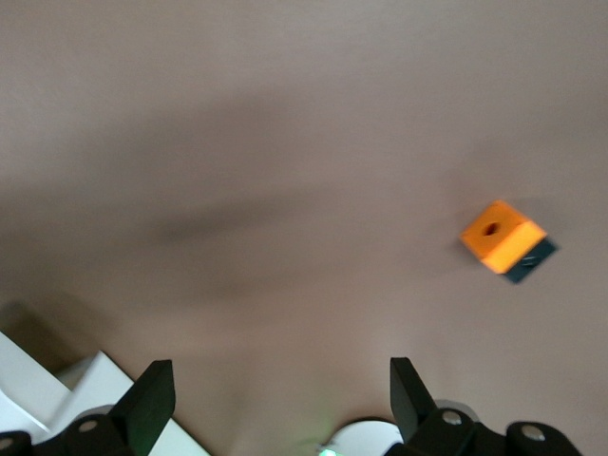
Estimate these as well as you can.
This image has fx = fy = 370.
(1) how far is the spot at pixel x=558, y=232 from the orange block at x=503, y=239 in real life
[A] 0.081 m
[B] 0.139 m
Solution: [B] 0.139 m
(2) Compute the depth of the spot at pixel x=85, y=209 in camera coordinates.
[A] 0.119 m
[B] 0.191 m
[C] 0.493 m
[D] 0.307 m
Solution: [C] 0.493 m
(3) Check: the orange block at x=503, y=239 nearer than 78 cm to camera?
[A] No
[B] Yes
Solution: [B] Yes
